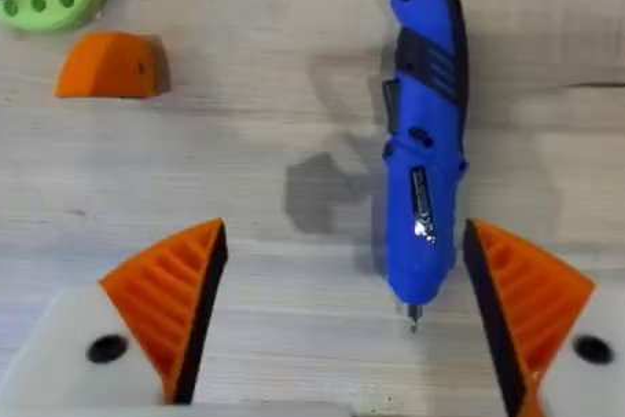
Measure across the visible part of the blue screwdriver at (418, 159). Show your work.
Real size ~ 5.1 cm
Opposite edges: (385, 159), (464, 159)
Size in pixels = 464 - 385 = 79 px
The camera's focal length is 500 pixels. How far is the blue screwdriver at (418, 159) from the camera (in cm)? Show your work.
Depth = focal length * real size / size in pixels = 500 * 5.1 / 79 = 32.3 cm
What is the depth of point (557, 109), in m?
0.345
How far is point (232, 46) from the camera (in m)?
0.343
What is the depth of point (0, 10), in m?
0.323
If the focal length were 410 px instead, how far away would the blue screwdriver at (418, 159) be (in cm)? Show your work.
Depth = focal length * real size / size in pixels = 410 * 5.1 / 79 = 26.5 cm
